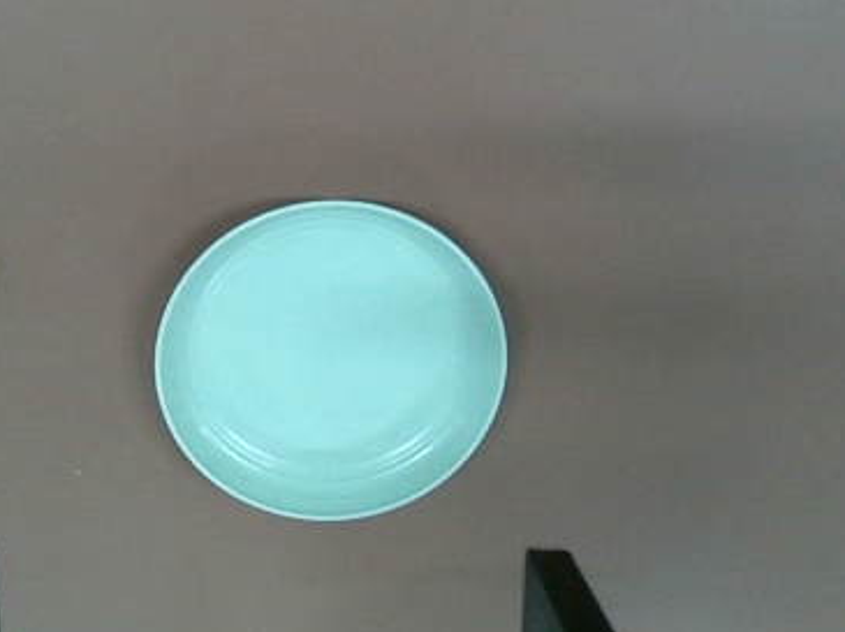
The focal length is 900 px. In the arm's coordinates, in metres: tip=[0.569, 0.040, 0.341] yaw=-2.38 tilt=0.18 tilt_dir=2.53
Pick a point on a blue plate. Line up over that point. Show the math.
Blue plate: at (334, 336)
Going straight down, the gripper lands at: (278, 173)
Error right in the picture ≈ 0.030 m
Error up in the picture ≈ -0.098 m
Picture right, in the arm's axes = (cos(yaw), sin(yaw)) = (cos(-2.38), sin(-2.38)) = (-0.724, -0.690)
Picture up, in the arm's axes = (-sin(yaw), cos(yaw)) = (0.690, -0.724)
Move = error right × picture right + error up × picture up = 0.030 × (-0.724, -0.690) + (-0.098) × (0.690, -0.724) = (-0.089, 0.050) m
Goal = tip + move = (0.569, 0.040) + (-0.089, 0.050) = (0.480, 0.090) m
Distance to move = √((-0.089)² + 0.050²) = 0.102 m
Lined up to begin with (within 0.02 m)? 0.102 ≥ 0.02, so no
